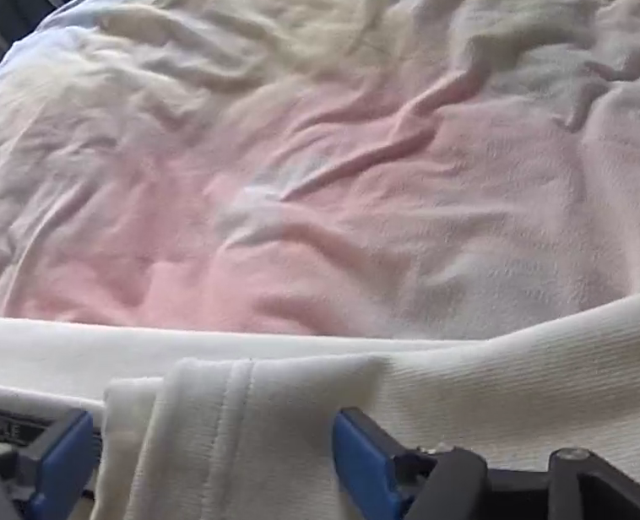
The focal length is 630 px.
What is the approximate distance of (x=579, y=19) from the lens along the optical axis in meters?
0.336

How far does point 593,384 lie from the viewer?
15.4cm

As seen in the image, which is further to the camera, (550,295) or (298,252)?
(298,252)

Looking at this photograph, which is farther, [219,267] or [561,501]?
[219,267]

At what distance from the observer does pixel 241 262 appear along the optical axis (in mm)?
316

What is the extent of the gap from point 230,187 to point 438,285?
0.462 ft

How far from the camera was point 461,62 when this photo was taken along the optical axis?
342 millimetres

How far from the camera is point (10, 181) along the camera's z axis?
39.7 cm

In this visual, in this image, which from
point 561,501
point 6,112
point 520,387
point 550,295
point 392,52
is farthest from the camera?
point 6,112

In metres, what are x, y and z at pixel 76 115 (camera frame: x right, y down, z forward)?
(-0.177, -0.109, 0.430)

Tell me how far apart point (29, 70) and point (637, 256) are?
494mm

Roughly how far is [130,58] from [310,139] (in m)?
0.196

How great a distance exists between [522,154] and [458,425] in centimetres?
18.7

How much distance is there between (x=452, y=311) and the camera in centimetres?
25.6

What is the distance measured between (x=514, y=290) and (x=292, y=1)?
0.960 ft

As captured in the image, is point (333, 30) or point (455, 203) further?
point (333, 30)

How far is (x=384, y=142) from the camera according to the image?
0.329 metres

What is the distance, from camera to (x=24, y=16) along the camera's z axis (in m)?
1.587

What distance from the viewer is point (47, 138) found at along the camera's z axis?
0.421 meters

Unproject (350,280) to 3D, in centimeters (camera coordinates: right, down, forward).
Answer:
(1.4, 0.9, 28.6)

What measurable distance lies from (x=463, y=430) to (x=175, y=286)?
202 mm

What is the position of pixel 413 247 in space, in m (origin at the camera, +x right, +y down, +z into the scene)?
(0.043, -0.006, 0.287)

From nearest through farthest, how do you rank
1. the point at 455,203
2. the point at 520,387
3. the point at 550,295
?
1. the point at 520,387
2. the point at 550,295
3. the point at 455,203
